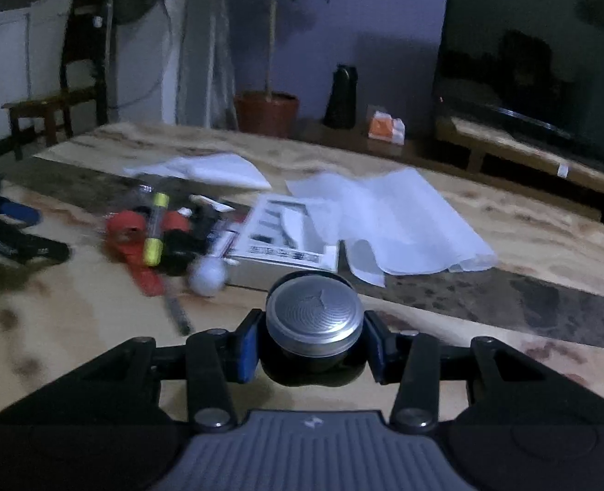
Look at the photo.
In this photo, of the spot at [110, 154] and the spot at [162, 263], the more distant one is the spot at [110, 154].
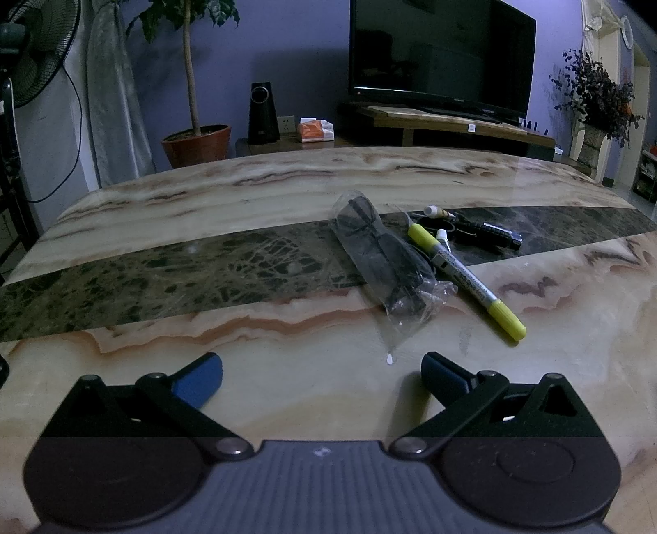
In this photo, of the spot at [74, 273] and the spot at [313, 376], the more distant one is the spot at [74, 273].
